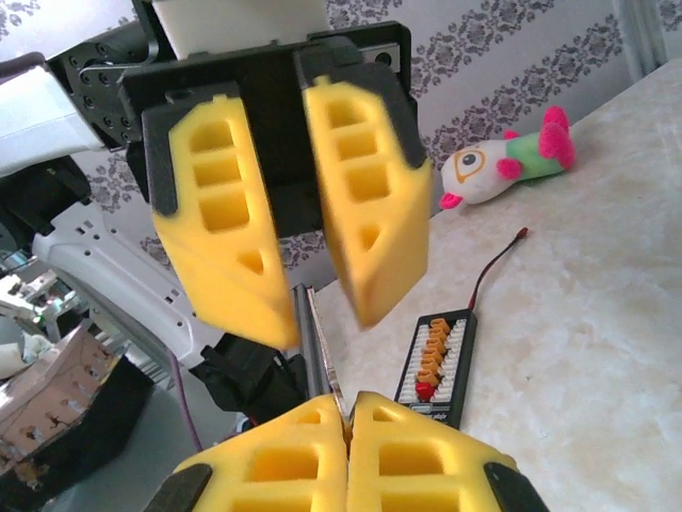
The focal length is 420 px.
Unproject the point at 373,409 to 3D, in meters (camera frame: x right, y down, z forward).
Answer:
(0.006, 0.029, 0.083)

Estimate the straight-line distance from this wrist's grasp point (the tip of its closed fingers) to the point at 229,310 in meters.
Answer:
0.035

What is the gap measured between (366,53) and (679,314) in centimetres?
35.9

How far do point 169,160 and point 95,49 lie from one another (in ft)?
0.524

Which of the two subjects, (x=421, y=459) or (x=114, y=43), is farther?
(x=114, y=43)

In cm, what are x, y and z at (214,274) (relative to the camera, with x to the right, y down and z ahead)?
(-2.7, 0.3, 9.0)

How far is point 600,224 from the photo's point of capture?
478mm

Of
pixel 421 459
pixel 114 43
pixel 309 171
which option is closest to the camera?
pixel 421 459

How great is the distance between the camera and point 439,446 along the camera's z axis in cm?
6.9

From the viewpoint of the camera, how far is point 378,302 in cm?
9.2

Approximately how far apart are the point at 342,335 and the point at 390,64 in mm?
484

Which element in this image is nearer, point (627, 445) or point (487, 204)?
point (627, 445)

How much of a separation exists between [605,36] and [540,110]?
152 millimetres

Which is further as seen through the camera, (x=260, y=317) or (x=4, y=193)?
(x=4, y=193)

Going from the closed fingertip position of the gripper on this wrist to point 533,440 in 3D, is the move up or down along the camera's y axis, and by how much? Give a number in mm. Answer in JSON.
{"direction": "down", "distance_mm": 109}

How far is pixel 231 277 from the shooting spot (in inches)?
3.43

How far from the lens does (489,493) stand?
2.24 inches

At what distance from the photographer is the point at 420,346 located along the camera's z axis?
0.465m

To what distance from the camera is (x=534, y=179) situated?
2.061ft

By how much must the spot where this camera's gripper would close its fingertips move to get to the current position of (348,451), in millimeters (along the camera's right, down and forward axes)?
(1, -4, -25)

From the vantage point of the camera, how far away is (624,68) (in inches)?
28.86

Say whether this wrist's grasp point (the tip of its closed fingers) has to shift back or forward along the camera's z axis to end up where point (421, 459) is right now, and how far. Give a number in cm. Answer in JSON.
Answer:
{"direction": "back", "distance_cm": 2.1}

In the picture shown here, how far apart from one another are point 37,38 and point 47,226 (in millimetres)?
386

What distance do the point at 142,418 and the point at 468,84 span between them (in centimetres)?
82.0

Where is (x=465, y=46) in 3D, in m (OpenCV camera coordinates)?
(0.202, -0.350, 0.680)

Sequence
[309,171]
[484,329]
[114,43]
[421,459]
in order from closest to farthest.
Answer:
[421,459] → [309,171] → [114,43] → [484,329]

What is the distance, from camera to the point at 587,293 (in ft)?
1.361
